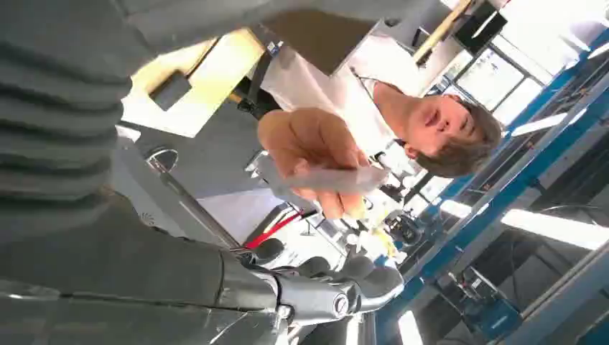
- From where this photo was taken, how far away is the spot at pixel (153,120)? Tell me briefly.
- Depth: 22.3 inches.
- From where this photo was taken, how far away is the spot at pixel (217,74)? Tell me briefly.
- Depth: 24.6 inches.
- From where this photo was taken, how far away is the spot at pixel (314,29)? Tell me briefly.
- Depth: 16.2 inches.
- From where this photo was taken, how far away is the spot at pixel (229,70)? Tell me briefly.
- Depth: 25.3 inches.
- From where this photo was taken, how far away is the spot at pixel (322,25)? Tell me briefly.
- Depth: 16.1 inches.
